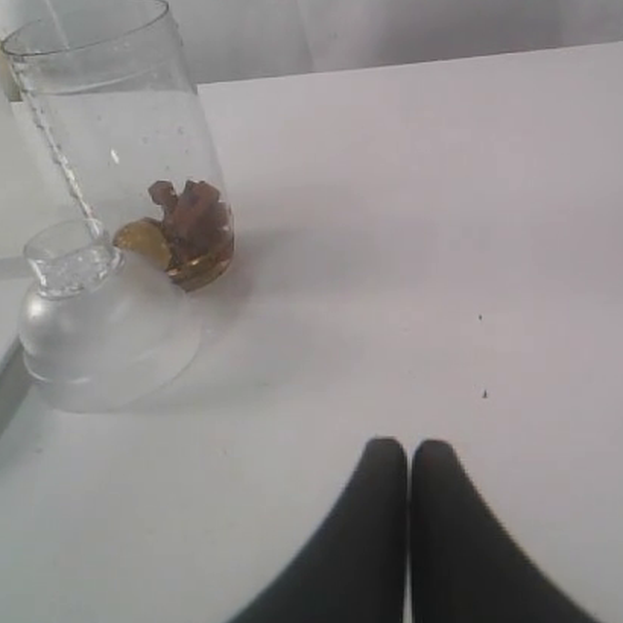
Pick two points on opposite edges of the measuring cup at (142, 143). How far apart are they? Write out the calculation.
True size ≈ 8.3 cm
Edge pixels: (66, 176), (204, 117)
Size in the image = sqrt((204 - 66)^2 + (176 - 117)^2) = 150 px
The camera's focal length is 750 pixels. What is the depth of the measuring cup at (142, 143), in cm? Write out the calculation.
Depth = focal length * true size / size in the image = 750 * 8.3 / 150 = 41.5 cm
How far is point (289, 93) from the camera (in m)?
0.736
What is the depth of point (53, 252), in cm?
38.8
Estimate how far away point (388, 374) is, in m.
0.376
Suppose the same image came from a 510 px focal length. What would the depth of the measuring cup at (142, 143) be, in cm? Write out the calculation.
Depth = focal length * true size / size in the image = 510 * 8.3 / 150 = 28.2 cm
